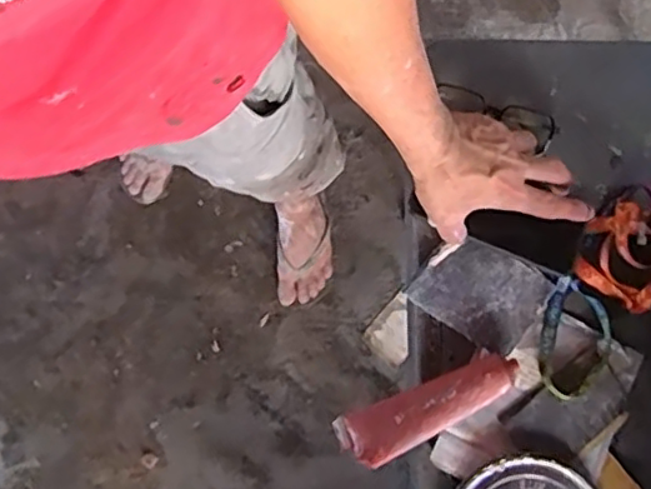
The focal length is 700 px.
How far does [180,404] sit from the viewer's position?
1441 millimetres

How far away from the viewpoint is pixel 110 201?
1435 millimetres

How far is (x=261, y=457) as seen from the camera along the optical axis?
4.680 feet

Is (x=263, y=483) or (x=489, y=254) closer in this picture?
(x=489, y=254)

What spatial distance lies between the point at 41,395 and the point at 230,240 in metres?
0.461

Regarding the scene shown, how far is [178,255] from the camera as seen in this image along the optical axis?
1423 millimetres

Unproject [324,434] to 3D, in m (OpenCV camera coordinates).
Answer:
(0.005, 0.351, 1.418)

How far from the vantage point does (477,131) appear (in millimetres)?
587

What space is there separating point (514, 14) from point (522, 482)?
40.93 inches

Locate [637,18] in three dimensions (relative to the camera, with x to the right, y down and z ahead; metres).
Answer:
(0.679, -0.489, 1.405)

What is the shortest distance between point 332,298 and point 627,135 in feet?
2.654

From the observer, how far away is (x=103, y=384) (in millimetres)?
1447

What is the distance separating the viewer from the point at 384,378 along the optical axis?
4.618 feet

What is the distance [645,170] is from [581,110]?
8.9 centimetres

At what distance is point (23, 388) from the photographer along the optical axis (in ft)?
4.787

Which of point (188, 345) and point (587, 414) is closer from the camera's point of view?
point (587, 414)

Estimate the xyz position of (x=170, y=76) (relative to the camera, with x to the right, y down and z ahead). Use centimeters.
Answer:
(-10.2, -11.3, 46.4)

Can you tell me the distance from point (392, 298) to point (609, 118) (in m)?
0.763

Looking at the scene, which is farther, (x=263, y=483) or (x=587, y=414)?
(x=263, y=483)

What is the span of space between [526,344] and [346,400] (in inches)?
30.17

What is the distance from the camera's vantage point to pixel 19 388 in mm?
1460
